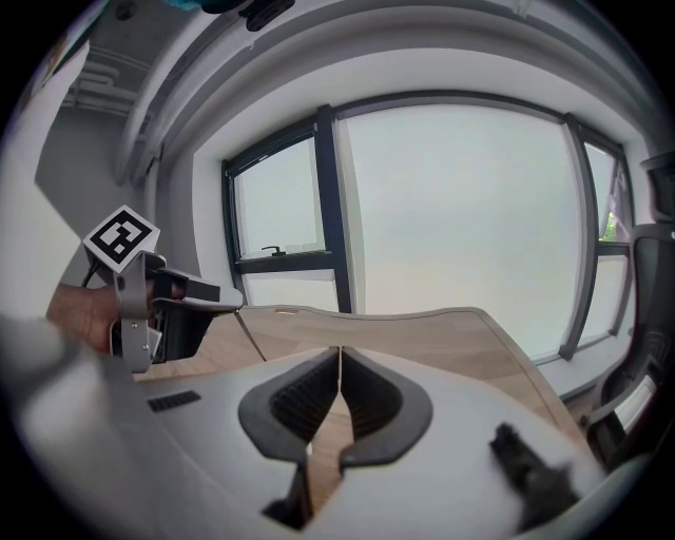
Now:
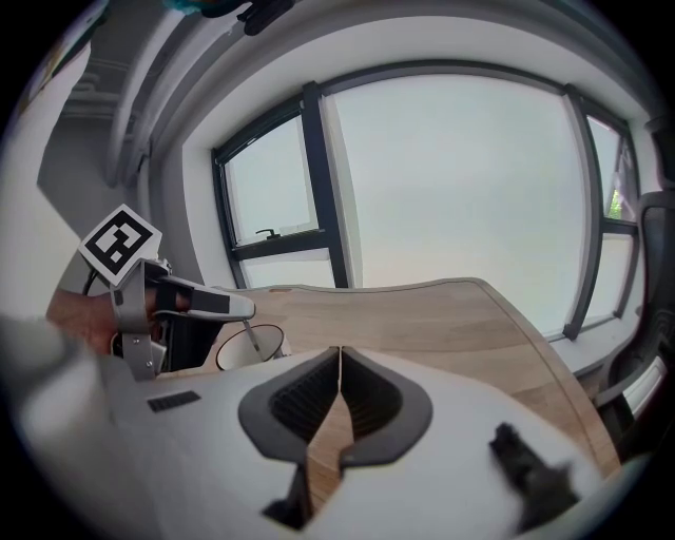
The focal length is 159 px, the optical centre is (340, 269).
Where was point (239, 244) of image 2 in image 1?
[243, 257]
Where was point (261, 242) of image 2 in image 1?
[265, 257]
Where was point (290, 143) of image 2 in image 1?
[301, 163]
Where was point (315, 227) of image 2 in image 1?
[322, 248]
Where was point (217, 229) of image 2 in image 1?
[223, 241]
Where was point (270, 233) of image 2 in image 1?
[276, 250]
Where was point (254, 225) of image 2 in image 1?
[260, 241]
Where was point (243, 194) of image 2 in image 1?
[250, 209]
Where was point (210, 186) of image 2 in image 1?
[218, 197]
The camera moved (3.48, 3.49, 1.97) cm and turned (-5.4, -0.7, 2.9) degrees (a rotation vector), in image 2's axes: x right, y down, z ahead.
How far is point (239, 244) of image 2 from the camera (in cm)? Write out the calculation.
In image 1: (243, 257)
Lens distortion: too large to triangulate
Depth: about 114.7 cm
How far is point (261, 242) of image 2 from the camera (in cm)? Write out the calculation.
In image 1: (265, 257)
Lens distortion: small
Without the rotation = (265, 257) rotated by (5.4, 0.7, -2.9) degrees = (266, 246)
Disparity in x = 266 - 261 = 5 px, too small to triangulate
Depth: about 103.8 cm
